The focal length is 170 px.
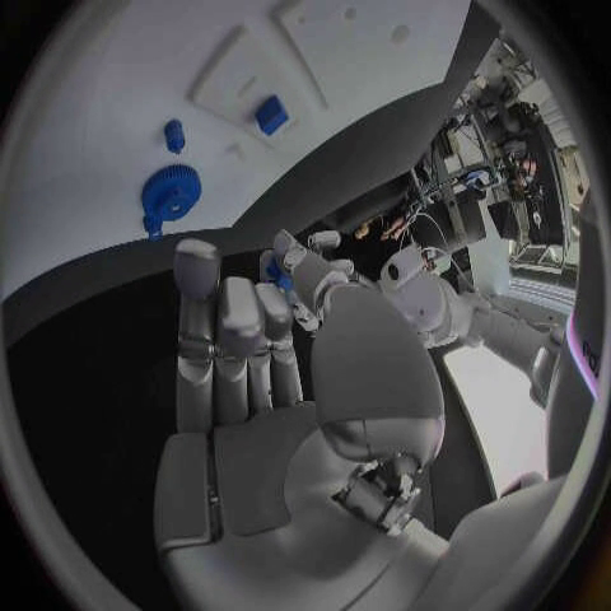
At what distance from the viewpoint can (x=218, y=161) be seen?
5.43 inches

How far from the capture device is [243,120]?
102mm

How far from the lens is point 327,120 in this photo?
0.493ft

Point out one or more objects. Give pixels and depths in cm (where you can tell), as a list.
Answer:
- blue gear (169, 194): 11.7 cm
- board (127, 102)
- small blue peg (173, 131)
- blue block (270, 115): 9.8 cm

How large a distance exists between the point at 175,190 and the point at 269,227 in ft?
1.183

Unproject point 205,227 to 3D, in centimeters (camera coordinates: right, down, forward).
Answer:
(-16.2, -10.6, 25.3)

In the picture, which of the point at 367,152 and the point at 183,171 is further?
the point at 367,152

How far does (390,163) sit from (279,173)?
1.060ft

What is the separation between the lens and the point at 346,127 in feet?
0.575

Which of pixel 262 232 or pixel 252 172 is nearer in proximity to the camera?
pixel 252 172

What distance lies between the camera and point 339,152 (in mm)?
233

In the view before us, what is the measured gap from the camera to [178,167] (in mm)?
111

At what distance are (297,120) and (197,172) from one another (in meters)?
0.107

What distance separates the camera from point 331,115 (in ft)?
0.472

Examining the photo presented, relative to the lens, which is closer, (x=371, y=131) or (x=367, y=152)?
(x=371, y=131)

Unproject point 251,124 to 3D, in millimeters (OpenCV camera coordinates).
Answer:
(-42, -121, 110)

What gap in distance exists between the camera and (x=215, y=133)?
106 millimetres

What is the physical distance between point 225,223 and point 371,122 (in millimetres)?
274
